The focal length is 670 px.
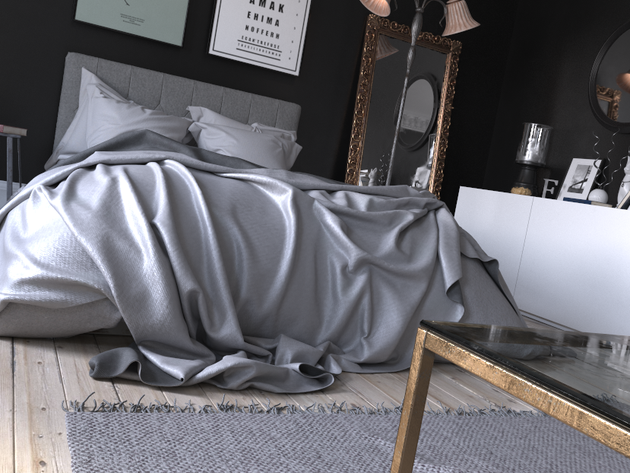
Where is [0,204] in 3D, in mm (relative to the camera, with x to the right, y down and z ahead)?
(-2215, -222, 4849)

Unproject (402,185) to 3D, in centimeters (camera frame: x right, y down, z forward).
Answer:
(46, -27, 352)

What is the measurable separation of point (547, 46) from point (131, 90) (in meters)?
3.61

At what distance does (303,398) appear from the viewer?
227 cm

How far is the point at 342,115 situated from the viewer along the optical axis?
19.1ft

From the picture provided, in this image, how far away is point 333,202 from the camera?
3.11 m

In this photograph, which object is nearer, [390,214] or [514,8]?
[390,214]

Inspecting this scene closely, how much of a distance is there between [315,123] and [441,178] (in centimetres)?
130

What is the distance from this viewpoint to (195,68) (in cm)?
527

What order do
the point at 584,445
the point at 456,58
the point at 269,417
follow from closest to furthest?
the point at 269,417, the point at 584,445, the point at 456,58

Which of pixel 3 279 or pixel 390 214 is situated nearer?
pixel 3 279

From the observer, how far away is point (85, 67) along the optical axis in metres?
4.80

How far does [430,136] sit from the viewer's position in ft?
20.0

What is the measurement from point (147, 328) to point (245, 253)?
1.65 ft

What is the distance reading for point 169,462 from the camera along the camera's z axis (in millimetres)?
1630

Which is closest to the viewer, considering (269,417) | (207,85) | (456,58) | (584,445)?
(269,417)

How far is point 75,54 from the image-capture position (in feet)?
15.7

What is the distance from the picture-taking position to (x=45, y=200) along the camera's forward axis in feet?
8.57

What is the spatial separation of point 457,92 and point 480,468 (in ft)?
16.0

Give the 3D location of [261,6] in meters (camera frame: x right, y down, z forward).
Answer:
(-0.42, -1.81, 5.35)

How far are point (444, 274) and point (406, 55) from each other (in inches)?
135

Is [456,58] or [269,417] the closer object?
[269,417]

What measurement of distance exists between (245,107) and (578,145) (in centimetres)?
273
